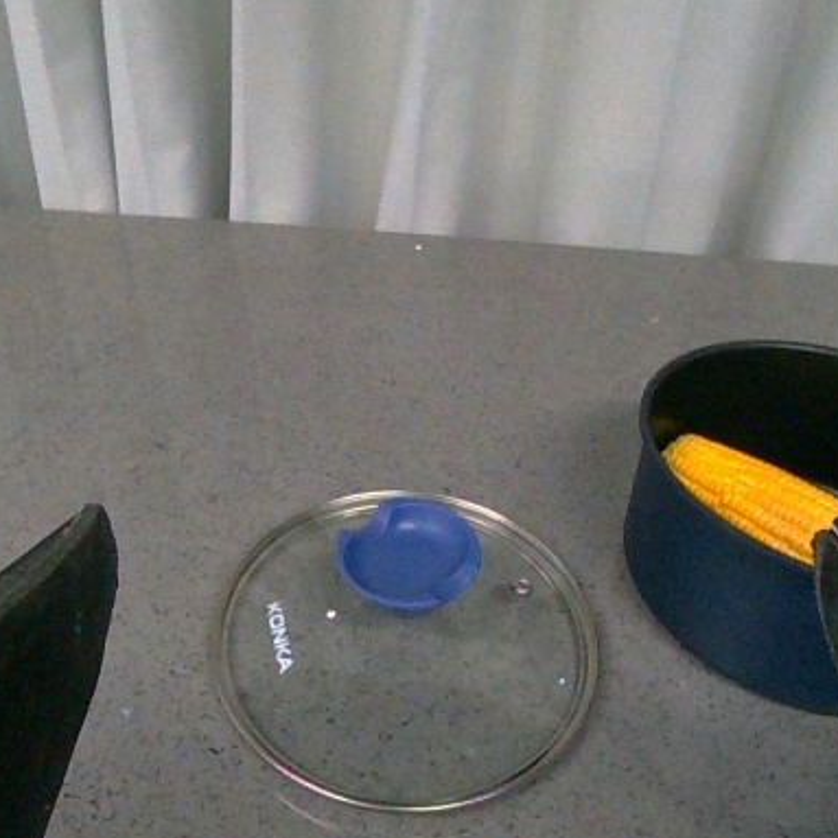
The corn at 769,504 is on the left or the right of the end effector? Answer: Confirmed: right.
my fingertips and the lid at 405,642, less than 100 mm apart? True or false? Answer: false
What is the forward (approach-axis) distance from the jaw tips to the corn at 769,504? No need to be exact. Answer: The corn at 769,504 is 22 cm ahead.
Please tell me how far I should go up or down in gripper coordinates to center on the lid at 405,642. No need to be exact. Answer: It's 23 cm down.
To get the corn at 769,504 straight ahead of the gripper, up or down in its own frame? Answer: It's down.
